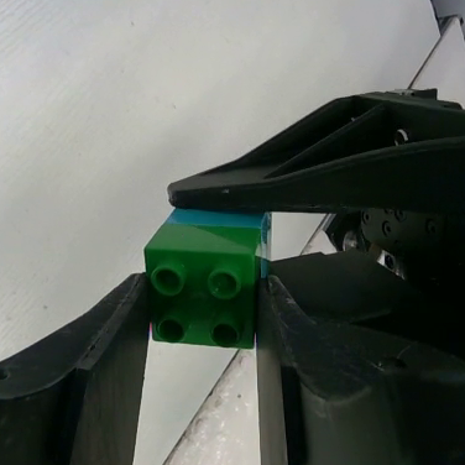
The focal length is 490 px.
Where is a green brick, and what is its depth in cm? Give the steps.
Position in the image: (203, 267)
Edges: (195, 344), (205, 225)
Apparent span = √((205 − 195)² + (344 − 225)²) = 119 px
Real span ≈ 3.6 cm
Depth = focal length × real span / apparent span = 490 × 3.6 / 119 = 14.8 cm
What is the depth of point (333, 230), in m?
0.55
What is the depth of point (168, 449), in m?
0.44
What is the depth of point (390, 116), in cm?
16.5
